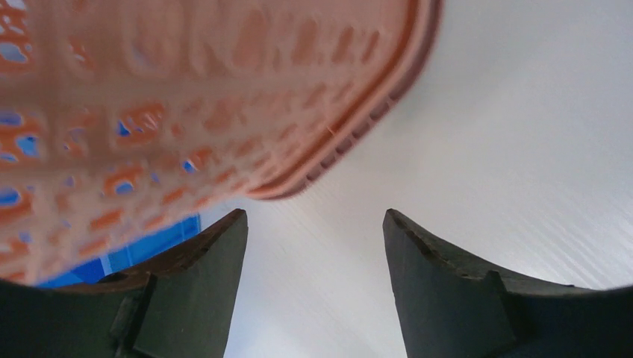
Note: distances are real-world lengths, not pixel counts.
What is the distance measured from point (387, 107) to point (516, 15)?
6.9 centimetres

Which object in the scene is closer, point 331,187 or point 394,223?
point 394,223

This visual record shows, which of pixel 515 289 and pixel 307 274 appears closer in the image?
pixel 515 289

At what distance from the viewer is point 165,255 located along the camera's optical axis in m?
0.091

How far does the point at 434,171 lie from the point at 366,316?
0.127 meters

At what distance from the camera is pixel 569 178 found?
0.478ft

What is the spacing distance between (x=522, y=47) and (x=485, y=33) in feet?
0.054

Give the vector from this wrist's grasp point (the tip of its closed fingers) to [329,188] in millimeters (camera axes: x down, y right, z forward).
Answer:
(-11, 8, 65)

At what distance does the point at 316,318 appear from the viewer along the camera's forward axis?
0.268 metres

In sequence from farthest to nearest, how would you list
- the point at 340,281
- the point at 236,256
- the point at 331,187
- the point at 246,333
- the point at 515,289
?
the point at 246,333
the point at 340,281
the point at 331,187
the point at 236,256
the point at 515,289

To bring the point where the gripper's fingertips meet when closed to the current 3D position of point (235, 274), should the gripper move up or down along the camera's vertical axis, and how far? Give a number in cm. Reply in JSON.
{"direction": "down", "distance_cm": 2.1}

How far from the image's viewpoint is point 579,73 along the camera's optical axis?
0.131m

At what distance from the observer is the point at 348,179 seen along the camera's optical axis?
0.670ft

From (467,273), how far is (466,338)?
0.58 inches

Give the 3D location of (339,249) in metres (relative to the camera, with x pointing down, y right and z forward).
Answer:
(0.050, 0.014, 0.229)

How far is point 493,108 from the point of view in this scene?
0.495 feet

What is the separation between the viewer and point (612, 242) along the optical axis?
0.146 m

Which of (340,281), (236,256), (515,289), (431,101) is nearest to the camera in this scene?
(515,289)

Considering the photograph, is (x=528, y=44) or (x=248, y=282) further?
(x=248, y=282)

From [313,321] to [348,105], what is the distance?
0.192 metres

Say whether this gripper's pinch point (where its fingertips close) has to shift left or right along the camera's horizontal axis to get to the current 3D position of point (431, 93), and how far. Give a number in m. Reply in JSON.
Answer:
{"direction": "right", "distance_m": 0.058}

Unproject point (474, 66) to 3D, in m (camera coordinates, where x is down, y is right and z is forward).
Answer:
(-0.052, 0.072, 0.149)

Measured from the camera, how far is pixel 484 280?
70 mm

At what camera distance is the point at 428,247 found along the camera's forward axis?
97 mm

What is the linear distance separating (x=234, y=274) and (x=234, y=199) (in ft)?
0.473

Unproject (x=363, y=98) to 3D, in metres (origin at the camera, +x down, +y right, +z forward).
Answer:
(-0.042, 0.023, 0.168)

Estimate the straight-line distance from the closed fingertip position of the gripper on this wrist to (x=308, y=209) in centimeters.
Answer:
8.0
